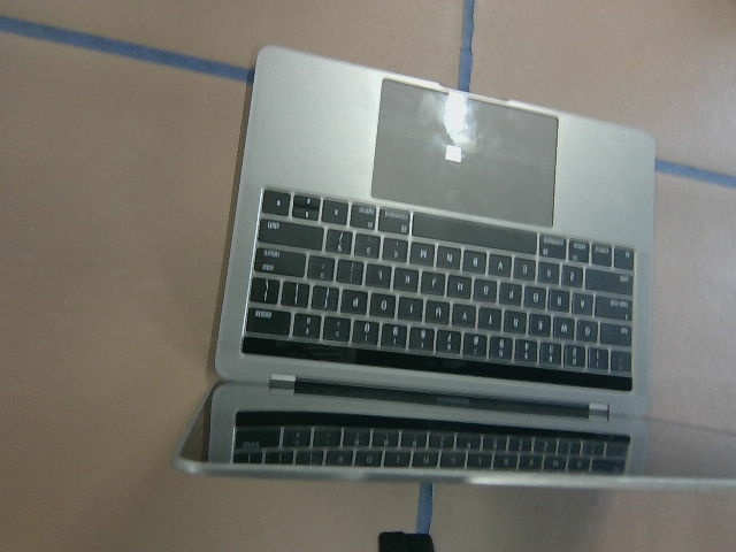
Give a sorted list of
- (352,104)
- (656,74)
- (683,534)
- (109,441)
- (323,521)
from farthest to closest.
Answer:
(656,74)
(683,534)
(352,104)
(323,521)
(109,441)

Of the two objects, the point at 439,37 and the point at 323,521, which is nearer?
the point at 323,521

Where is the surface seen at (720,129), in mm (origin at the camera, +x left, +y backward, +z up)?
(-294, -444, 125)

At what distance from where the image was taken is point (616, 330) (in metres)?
0.388

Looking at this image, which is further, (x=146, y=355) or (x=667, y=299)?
(x=667, y=299)

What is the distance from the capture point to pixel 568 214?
390 millimetres

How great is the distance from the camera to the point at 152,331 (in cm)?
32.1

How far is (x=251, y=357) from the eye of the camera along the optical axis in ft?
1.067

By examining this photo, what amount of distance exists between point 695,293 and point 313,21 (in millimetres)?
353

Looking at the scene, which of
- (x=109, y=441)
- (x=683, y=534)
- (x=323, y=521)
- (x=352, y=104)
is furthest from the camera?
(x=683, y=534)

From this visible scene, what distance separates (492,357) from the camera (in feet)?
1.187

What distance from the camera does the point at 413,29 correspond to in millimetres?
387

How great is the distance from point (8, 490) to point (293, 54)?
1.020 feet

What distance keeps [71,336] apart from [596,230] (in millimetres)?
357

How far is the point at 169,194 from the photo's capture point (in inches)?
13.10

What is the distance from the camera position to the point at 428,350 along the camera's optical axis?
0.351 m

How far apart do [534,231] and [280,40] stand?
220 millimetres

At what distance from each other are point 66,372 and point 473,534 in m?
0.273

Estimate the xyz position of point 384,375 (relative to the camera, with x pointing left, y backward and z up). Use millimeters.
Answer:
(-10, -343, -62)

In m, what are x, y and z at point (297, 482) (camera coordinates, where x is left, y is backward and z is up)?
(0.044, -0.333, -0.127)

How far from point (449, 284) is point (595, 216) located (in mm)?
128

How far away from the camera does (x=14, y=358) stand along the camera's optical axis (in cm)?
30.2

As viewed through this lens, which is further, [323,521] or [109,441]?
[323,521]
